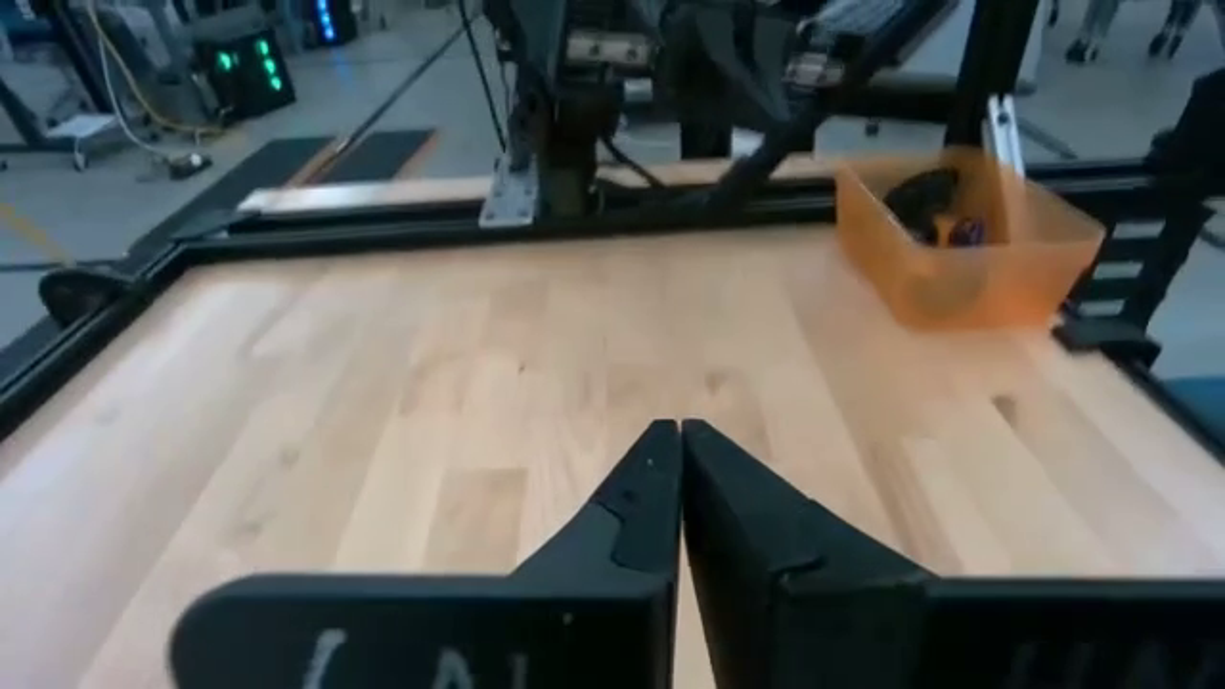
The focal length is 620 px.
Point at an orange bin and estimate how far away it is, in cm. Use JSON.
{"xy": [992, 286], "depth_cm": 40.8}
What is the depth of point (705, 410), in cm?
37.9
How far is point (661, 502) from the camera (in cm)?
7.5
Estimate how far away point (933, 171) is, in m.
0.510
